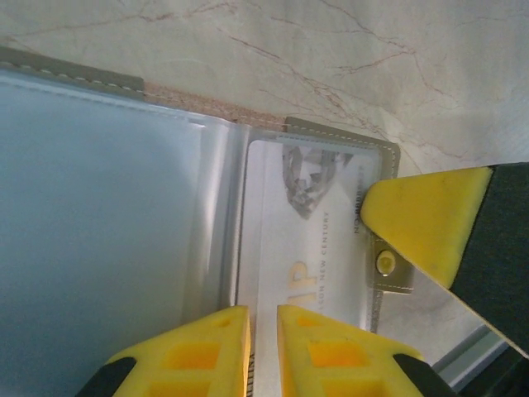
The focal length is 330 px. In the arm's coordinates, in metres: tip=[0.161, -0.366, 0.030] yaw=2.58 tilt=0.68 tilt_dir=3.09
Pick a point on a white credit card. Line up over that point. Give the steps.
White credit card: at (306, 246)
Going straight down, the gripper lands at: (254, 316)
Error right in the picture ≈ 0.021 m
Error up in the picture ≈ 0.018 m
Picture right, in the arm's axes = (cos(yaw), sin(yaw)) = (cos(2.58), sin(2.58)) = (-0.846, 0.533)
Picture up, in the arm's axes = (-sin(yaw), cos(yaw)) = (-0.533, -0.846)
Move = error right × picture right + error up × picture up = 0.021 × (-0.846, 0.533) + 0.018 × (-0.533, -0.846) = (-0.027, -0.004) m
New position = tip + move = (0.161, -0.366) + (-0.027, -0.004) = (0.134, -0.370) m
Length of the move = √((-0.027)² + (-0.004)²) = 0.027 m
Lined up to begin with (within 0.02 m)? 0.027 ≥ 0.02, so no
